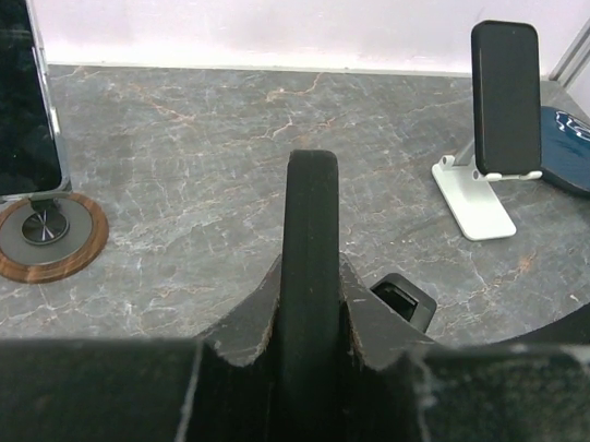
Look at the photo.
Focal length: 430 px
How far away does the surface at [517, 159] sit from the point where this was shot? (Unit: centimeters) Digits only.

41.0

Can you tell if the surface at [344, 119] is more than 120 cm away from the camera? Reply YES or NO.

NO

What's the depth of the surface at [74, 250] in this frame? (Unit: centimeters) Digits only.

36.9

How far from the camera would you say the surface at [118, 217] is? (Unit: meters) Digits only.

0.406

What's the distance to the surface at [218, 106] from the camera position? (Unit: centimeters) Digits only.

52.0

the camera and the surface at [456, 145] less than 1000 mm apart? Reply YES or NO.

YES

